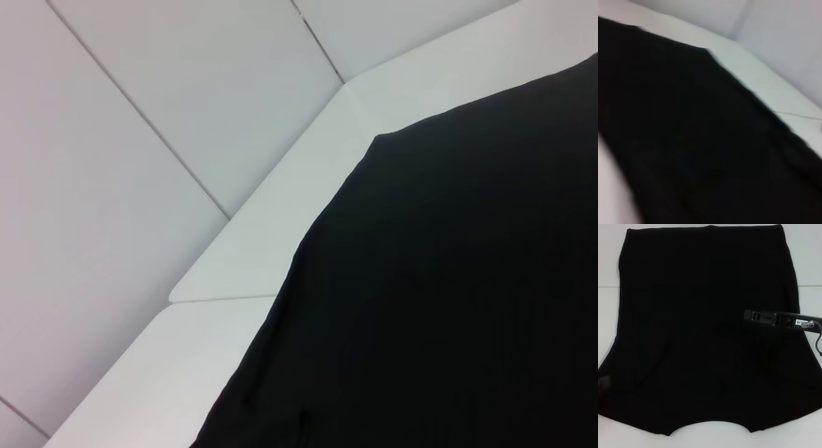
measured depth of the spot at pixel (169, 276) (inches) = 34.0
range to the spot at pixel (53, 100) (inches) = 30.3
less depth (the spot at pixel (203, 106) vs the shirt at (448, 281)) = shirt at (448, 281)
the spot at pixel (306, 201) distance from viewpoint (inches) = 30.3
the spot at pixel (130, 427) camera range (inches) = 22.9
